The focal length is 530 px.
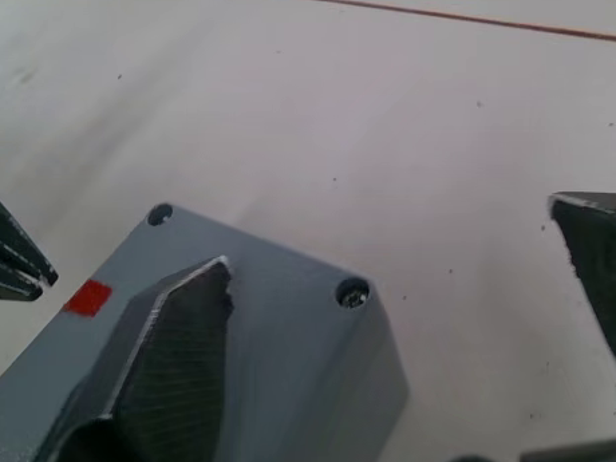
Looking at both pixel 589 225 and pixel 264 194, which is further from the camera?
pixel 264 194

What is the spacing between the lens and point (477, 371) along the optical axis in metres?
0.141

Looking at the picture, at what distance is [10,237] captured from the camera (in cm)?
12.8

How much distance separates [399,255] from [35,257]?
104 millimetres

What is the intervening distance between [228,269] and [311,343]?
0.083ft

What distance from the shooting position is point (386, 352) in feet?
0.405

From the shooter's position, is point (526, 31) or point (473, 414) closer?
point (473, 414)

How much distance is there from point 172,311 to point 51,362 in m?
0.050

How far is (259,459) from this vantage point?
0.092m

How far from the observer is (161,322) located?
0.268ft

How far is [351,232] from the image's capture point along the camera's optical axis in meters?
0.182

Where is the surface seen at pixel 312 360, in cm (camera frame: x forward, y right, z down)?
(10.2, 0.1, 2.5)

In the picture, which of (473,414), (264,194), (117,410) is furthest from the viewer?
(264,194)

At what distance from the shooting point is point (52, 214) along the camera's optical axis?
22.7cm

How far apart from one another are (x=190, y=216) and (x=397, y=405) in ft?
0.232

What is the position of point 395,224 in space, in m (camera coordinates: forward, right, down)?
(0.182, 0.031, -0.002)

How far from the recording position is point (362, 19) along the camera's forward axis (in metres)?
0.278

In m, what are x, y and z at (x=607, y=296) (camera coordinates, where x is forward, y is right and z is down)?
(0.080, 0.048, 0.011)

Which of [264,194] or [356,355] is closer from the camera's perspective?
[356,355]

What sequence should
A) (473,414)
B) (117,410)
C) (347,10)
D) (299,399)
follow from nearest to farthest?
(117,410), (299,399), (473,414), (347,10)

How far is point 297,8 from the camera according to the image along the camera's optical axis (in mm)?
301

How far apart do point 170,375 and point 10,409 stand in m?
0.061

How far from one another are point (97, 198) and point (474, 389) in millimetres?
170
